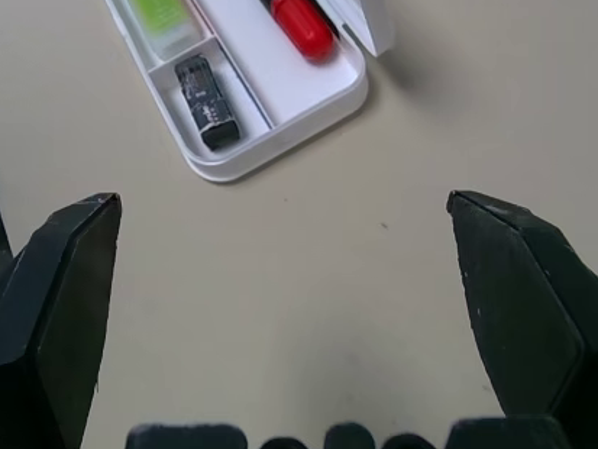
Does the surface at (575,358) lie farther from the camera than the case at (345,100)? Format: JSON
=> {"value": false}
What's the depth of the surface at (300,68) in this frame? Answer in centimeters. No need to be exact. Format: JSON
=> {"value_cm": 25}
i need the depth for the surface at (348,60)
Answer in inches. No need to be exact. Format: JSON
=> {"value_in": 10}
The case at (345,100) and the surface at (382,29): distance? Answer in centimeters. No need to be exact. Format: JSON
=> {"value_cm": 4}
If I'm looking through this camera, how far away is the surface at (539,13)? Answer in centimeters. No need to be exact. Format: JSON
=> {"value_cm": 25}
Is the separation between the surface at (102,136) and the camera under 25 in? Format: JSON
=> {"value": true}
